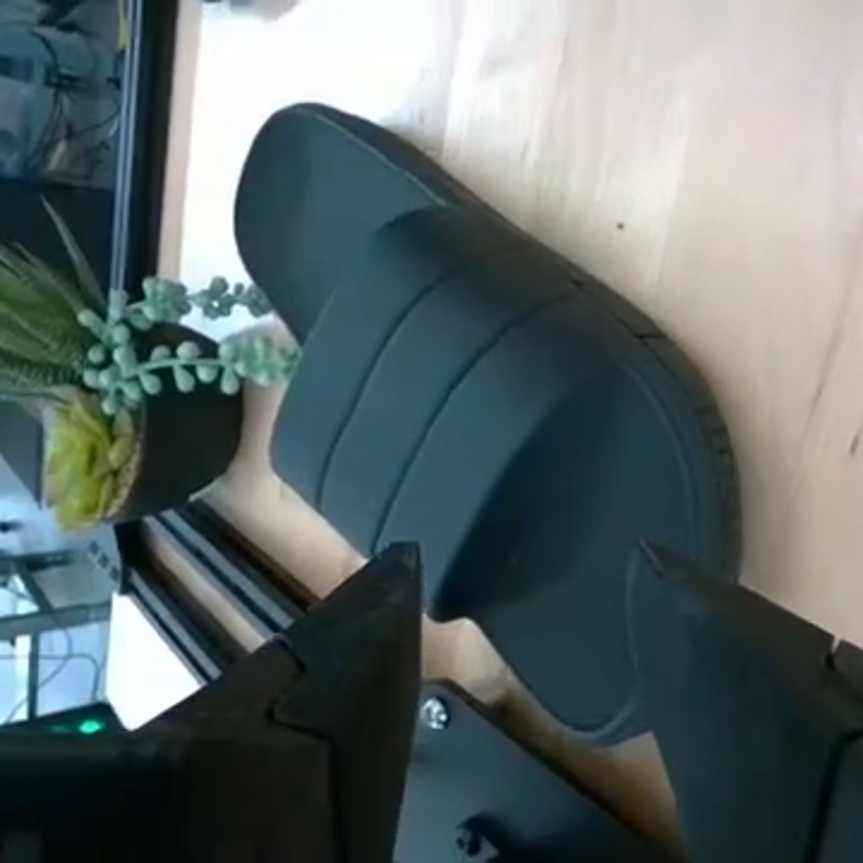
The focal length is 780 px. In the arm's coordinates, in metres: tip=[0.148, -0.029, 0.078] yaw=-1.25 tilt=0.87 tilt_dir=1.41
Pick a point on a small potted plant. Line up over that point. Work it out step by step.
Small potted plant: pixel (61, 344)
Going straight down, the gripper lands at: (505, 574)
Offset right in the picture ≈ -0.292 m
Offset up in the picture ≈ 0.066 m
Picture right, in the arm's axes = (cos(yaw), sin(yaw)) = (cos(-1.25), sin(-1.25)) = (0.315, -0.949)
Picture up, in the arm's axes = (-sin(yaw), cos(yaw)) = (0.949, 0.315)
Move = offset right · picture right + offset up · picture up = -0.292 · (0.315, -0.949) + 0.066 · (0.949, 0.315) = (-0.029, 0.298) m
New position = tip + move = (0.148, -0.029) + (-0.029, 0.298) = (0.119, 0.269) m
Distance to move = √((-0.029)² + 0.298²) = 0.299 m
Lined up before moving (within 0.02 m)? 0.299 ≥ 0.02, so no
